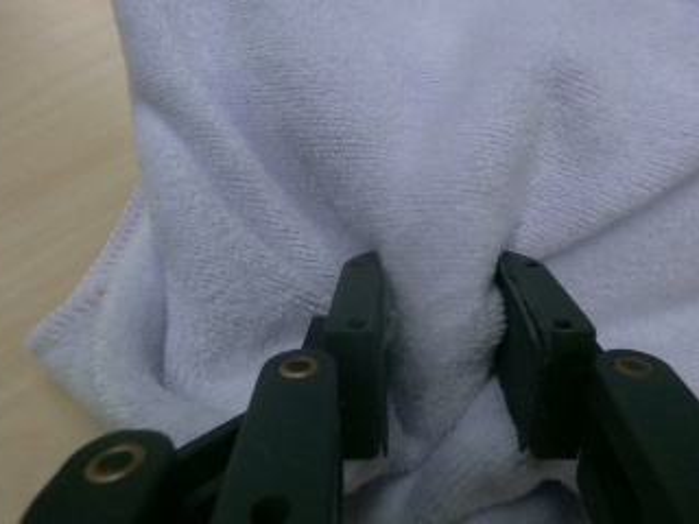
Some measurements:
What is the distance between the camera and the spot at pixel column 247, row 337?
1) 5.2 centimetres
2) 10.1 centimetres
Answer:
2) 10.1 centimetres
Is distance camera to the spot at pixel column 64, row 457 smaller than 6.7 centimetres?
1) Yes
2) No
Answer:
2) No
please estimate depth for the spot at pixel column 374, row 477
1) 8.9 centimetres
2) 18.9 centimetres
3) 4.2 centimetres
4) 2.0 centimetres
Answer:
1) 8.9 centimetres
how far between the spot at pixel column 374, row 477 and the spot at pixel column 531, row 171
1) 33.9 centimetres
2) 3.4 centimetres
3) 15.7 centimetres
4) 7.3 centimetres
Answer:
4) 7.3 centimetres
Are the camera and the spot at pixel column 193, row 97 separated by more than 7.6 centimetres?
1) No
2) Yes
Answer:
2) Yes
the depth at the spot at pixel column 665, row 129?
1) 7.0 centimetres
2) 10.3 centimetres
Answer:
2) 10.3 centimetres
